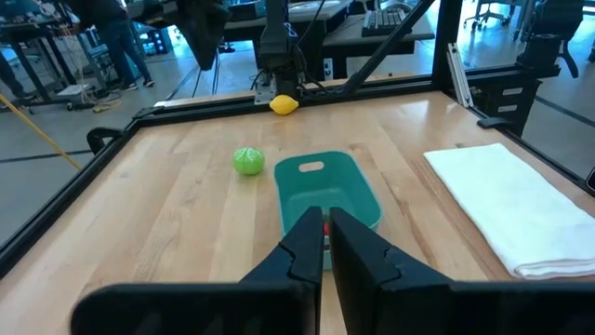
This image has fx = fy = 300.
1. distance camera the tub
Measure in cm. Return JSON.
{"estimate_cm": 41.3}
2. I'd like to know the distance between the point at column 265, row 192 and the point at column 541, row 219. Measure in cm. Return JSON.
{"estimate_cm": 33.1}
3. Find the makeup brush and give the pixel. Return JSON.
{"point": null}
